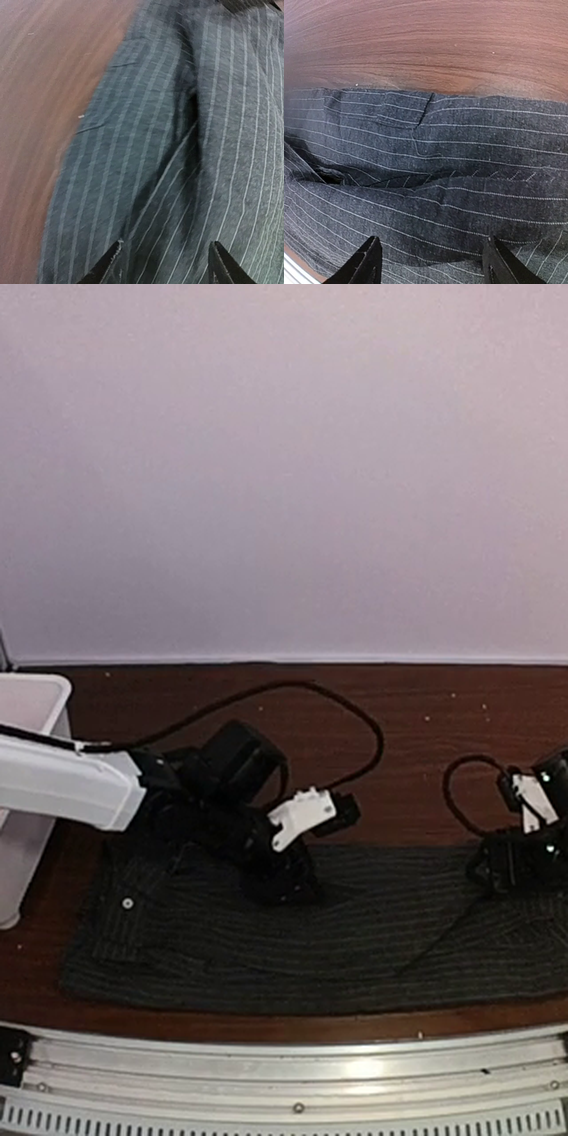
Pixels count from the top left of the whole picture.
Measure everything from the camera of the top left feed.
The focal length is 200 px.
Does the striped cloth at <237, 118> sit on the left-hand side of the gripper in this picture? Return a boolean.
false
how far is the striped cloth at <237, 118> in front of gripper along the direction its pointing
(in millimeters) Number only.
67
